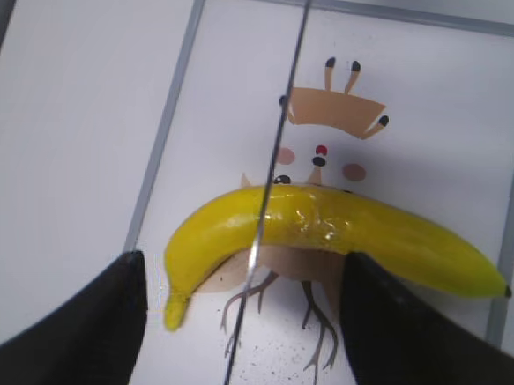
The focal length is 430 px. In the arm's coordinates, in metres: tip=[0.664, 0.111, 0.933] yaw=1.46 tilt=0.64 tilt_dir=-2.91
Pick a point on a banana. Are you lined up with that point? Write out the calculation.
Banana: pixel (329, 226)
Where the gripper would land if lowered straight down: (300, 280)
Gap right in the image ≈ 0.020 m
Gap up in the image ≈ 0.028 m
Image right, in the arm's axes = (cos(yaw), sin(yaw)) = (cos(1.46), sin(1.46)) = (0.111, 0.994)
Image up, in the arm's axes = (-sin(yaw), cos(yaw)) = (-0.994, 0.111)
Move = gap right × image right + gap up × image up = 0.020 × (0.111, 0.994) + 0.028 × (-0.994, 0.111) = (-0.026, 0.023) m
Goal = tip + move = (0.664, 0.111) + (-0.026, 0.023) = (0.638, 0.134) m
Distance to move = √((-0.026)² + 0.023²) = 0.035 m
Lined up (within 0.02 m)? 0.035 ≥ 0.02, so no
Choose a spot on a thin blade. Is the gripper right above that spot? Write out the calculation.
Thin blade: pixel (280, 129)
Where the gripper would land if lowered straight down: (300, 280)
Gap right in the image ≈ -0.009 m
Gap up in the image ≈ 0.095 m
Image right, in the arm's axes = (cos(yaw), sin(yaw)) = (cos(1.46), sin(1.46)) = (0.111, 0.994)
Image up, in the arm's axes = (-sin(yaw), cos(yaw)) = (-0.994, 0.111)
Move = gap right × image right + gap up × image up = -0.009 × (0.111, 0.994) + 0.095 × (-0.994, 0.111) = (-0.095, 0.002) m
Goal = tip + move = (0.664, 0.111) + (-0.095, 0.002) = (0.569, 0.113) m
Distance to move = √((-0.095)² + 0.002²) = 0.095 m
Lined up (within 0.02 m)? 0.095 ≥ 0.02, so no
